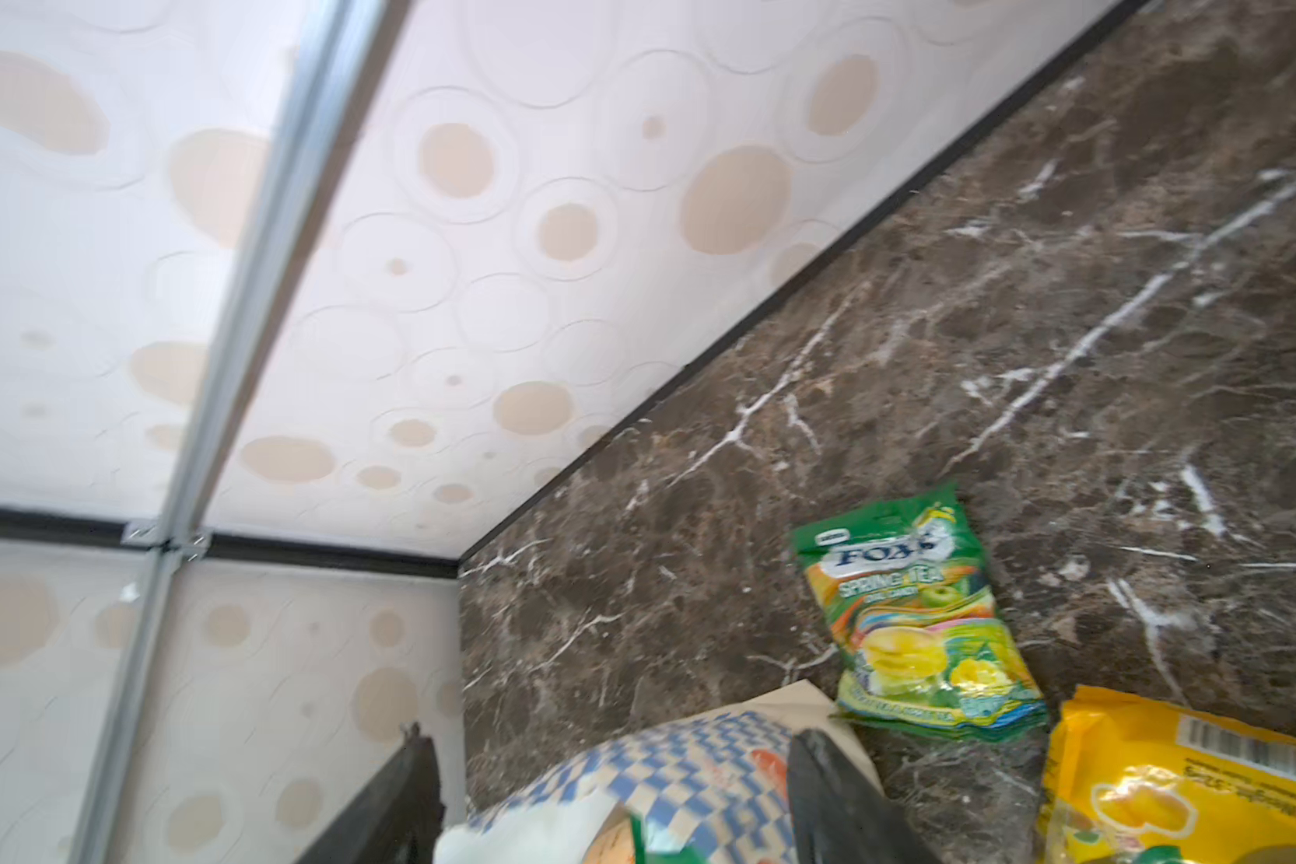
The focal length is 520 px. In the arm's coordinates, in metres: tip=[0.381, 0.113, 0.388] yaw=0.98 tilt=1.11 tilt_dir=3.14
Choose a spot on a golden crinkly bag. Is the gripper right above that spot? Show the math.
Golden crinkly bag: pixel (1201, 821)
Where the gripper would land: (1055, 699)
Offset right in the picture ≈ 0.053 m
Offset up in the picture ≈ -0.045 m
Picture right, in the arm's axes = (cos(yaw), sin(yaw)) = (cos(0.98), sin(0.98)) = (0.557, 0.830)
Picture up, in the arm's axes = (-sin(yaw), cos(yaw)) = (-0.830, 0.557)
Move = offset right · picture right + offset up · picture up = 0.053 · (0.557, 0.830) + (-0.045) · (-0.830, 0.557) = (0.067, 0.019) m
Goal = tip + move = (0.381, 0.113) + (0.067, 0.019) = (0.448, 0.132) m
Length of the move = √(0.067² + 0.019²) = 0.070 m
Lined up (within 0.02 m)? 0.070 ≥ 0.02, so no
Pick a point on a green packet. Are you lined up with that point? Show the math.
Green packet: pixel (936, 675)
Where the gripper would land: (1055, 699)
Offset right in the picture ≈ -0.051 m
Offset up in the picture ≈ 0.014 m
Picture right, in the arm's axes = (cos(yaw), sin(yaw)) = (cos(0.98), sin(0.98)) = (0.557, 0.830)
Picture up, in the arm's axes = (-sin(yaw), cos(yaw)) = (-0.830, 0.557)
Move = offset right · picture right + offset up · picture up = -0.051 · (0.557, 0.830) + 0.014 · (-0.830, 0.557) = (-0.040, -0.035) m
Goal = tip + move = (0.381, 0.113) + (-0.040, -0.035) = (0.341, 0.078) m
Length of the move = √((-0.040)² + (-0.035)²) = 0.053 m
Lined up (within 0.02 m)? 0.053 ≥ 0.02, so no
